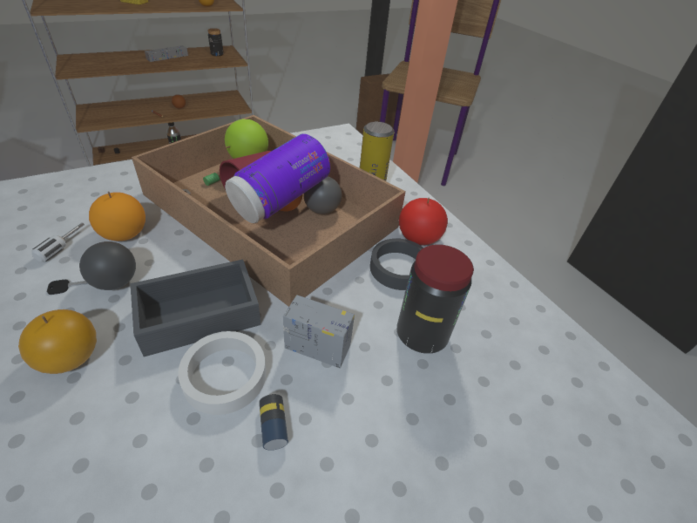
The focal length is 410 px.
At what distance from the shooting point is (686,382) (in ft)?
4.590

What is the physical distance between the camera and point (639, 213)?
149.0cm

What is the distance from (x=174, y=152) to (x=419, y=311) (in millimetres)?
535

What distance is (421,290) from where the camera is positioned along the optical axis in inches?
18.21

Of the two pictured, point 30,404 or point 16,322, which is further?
point 16,322

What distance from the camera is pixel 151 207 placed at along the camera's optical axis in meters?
0.714

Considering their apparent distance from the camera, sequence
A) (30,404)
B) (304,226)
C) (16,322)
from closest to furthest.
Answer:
(30,404), (16,322), (304,226)

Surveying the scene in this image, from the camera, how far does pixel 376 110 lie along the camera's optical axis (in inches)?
95.67

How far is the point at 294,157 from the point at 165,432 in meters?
0.396

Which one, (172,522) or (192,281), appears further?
(192,281)

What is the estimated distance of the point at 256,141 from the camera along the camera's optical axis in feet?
2.418

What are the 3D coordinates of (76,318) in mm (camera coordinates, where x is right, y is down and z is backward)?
(-306, 64, -461)

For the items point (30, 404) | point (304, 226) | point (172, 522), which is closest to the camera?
point (172, 522)

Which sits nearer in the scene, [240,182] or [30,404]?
[30,404]

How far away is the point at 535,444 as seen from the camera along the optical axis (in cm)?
45.5

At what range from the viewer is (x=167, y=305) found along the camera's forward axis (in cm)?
55.5

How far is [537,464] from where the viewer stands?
44.0cm

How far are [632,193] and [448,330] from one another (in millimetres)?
1382

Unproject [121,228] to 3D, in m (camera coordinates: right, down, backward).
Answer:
(-0.335, -0.048, -0.607)

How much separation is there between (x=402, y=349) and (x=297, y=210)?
1.078 feet

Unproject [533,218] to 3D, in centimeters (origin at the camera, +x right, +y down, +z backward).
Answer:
(92.1, -21.4, -204.5)

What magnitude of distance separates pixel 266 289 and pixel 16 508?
1.114 ft

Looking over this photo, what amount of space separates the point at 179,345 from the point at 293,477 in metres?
0.214
